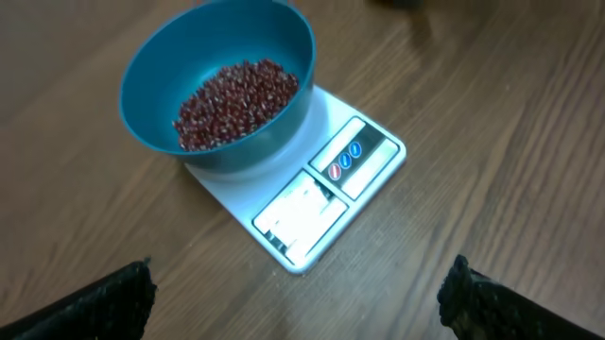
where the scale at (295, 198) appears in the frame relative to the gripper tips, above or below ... above
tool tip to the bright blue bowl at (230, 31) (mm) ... 281
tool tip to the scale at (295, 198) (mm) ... 176
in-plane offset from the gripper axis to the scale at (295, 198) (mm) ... left: 7 / down: 69
